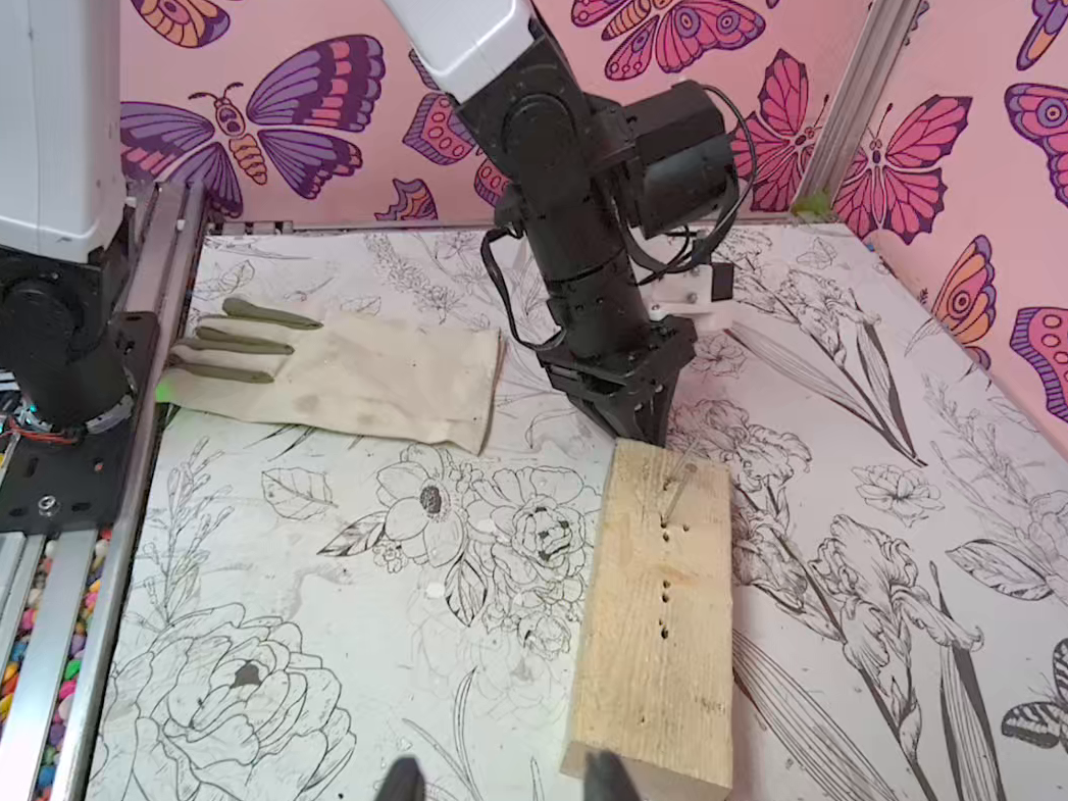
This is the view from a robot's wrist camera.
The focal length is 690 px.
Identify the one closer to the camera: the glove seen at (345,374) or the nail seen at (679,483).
That's the nail.
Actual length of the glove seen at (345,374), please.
I'd say 25.7cm.
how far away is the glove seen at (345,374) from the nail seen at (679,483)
That's roughly 26.7cm.
